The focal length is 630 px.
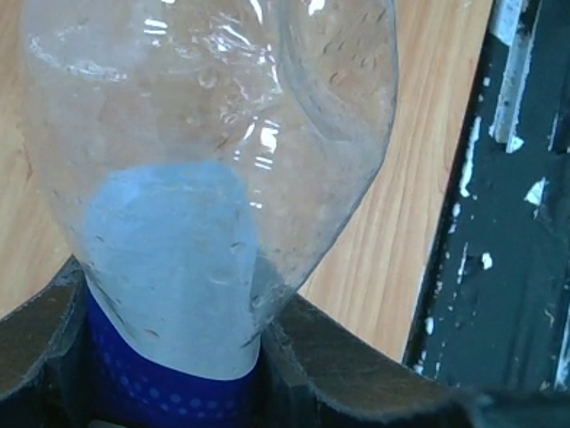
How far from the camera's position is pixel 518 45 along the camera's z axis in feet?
1.150

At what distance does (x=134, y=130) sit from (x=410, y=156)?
266 millimetres

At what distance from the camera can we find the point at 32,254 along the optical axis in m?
0.292

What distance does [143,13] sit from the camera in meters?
0.077

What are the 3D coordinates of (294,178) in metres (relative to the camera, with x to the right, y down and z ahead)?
(0.001, -0.004, 0.078)

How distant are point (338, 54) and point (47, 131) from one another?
0.134ft

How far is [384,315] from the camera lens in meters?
0.315

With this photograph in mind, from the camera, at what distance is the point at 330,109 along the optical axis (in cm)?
8.0

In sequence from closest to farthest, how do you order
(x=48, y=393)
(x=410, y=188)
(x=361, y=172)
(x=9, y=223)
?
1. (x=48, y=393)
2. (x=361, y=172)
3. (x=9, y=223)
4. (x=410, y=188)

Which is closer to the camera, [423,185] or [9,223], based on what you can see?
[9,223]

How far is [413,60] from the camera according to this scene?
33.9cm

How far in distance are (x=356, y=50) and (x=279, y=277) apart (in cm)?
3.1

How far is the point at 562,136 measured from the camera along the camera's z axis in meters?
0.344

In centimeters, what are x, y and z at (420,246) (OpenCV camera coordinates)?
(6.5, 1.5, 32.3)

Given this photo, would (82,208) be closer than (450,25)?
Yes

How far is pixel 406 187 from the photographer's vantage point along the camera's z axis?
12.89 inches

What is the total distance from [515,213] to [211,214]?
285 millimetres

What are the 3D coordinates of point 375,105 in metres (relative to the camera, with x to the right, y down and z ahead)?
(0.012, -0.015, 0.086)

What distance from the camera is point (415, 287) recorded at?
32.0 cm

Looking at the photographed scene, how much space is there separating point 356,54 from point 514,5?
0.308m

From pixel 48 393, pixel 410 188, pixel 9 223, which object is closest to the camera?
pixel 48 393

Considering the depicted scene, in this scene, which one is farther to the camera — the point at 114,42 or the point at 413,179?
the point at 413,179

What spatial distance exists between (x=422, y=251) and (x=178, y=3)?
0.262 m
